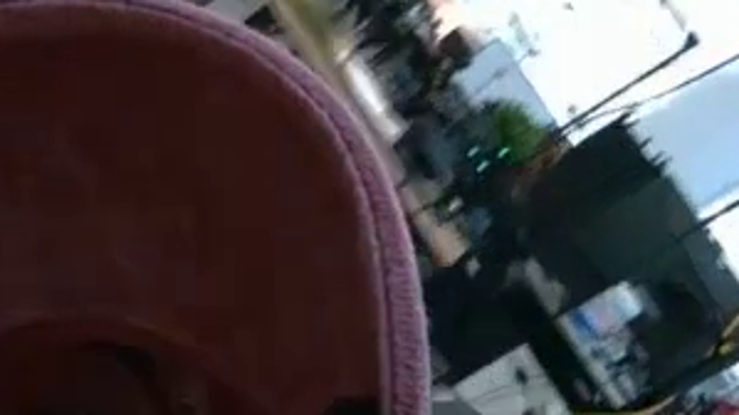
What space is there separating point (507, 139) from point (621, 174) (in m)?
0.41

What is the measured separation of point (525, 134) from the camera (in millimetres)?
2874

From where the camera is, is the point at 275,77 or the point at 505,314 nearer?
the point at 275,77

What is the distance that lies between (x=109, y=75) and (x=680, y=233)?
103.49 inches

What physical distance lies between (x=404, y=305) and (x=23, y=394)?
10.1 cm

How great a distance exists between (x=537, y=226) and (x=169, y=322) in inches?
102.60

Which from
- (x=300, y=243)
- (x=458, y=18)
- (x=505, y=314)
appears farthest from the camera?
(x=458, y=18)

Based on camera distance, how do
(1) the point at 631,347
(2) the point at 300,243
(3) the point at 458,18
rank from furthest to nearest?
(3) the point at 458,18 → (1) the point at 631,347 → (2) the point at 300,243

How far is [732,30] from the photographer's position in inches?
137.73

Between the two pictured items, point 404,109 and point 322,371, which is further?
point 404,109

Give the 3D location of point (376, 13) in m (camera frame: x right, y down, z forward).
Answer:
(0.021, -0.744, 3.198)

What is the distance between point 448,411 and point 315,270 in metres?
0.04

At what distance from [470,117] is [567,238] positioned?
544 mm

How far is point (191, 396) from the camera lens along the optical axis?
6.07 inches

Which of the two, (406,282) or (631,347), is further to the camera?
(631,347)

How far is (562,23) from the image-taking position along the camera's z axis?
10.904ft

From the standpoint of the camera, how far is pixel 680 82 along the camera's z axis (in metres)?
3.42

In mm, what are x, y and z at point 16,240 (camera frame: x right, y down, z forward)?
(-68, 6, 149)

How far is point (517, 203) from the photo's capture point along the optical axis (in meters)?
2.77

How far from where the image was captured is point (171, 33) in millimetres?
114

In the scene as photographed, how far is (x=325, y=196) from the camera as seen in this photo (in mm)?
116

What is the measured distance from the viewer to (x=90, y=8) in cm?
11.5

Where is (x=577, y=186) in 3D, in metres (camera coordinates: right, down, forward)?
(0.677, -0.063, 2.703)
